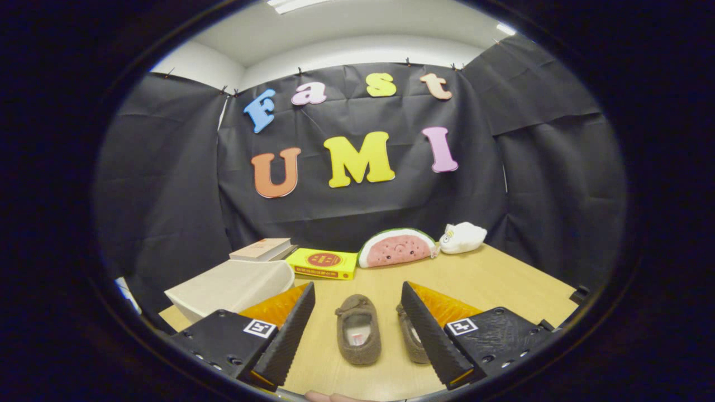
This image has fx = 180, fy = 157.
Find a watermelon-slice plush and give the pixel.
<397, 247>

Report the depth value at the spot at pixel <402, 126>. Give it in millimetres.
919

Where in the image do you see a book, and how far from the camera (in millimetres)?
<262, 250>, 630mm

Point to the small white plush.
<462, 238>

Checking: how far is the spot at pixel <492, 307> from my camera right now, in millimetres?
256

